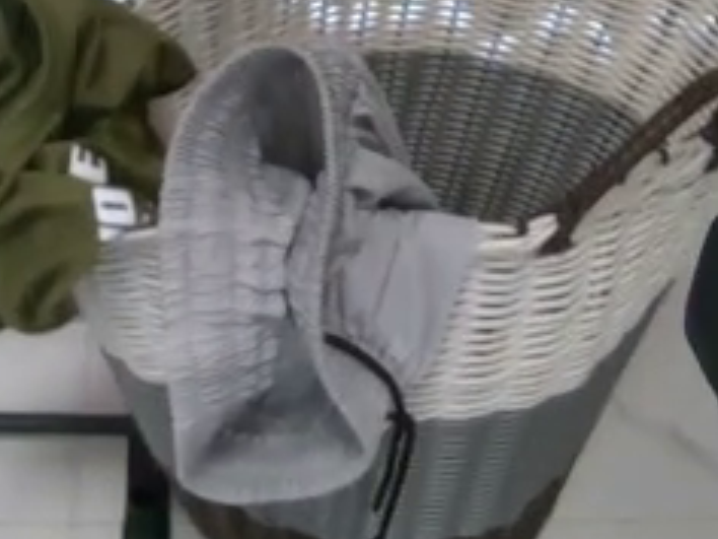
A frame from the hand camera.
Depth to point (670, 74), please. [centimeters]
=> 79.7 cm
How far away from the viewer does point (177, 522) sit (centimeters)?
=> 84.8 cm
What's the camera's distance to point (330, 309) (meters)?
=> 0.447 m
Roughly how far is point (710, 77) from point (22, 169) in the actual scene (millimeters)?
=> 329 mm
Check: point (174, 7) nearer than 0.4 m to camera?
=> No
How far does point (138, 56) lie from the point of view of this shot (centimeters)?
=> 50.1 cm
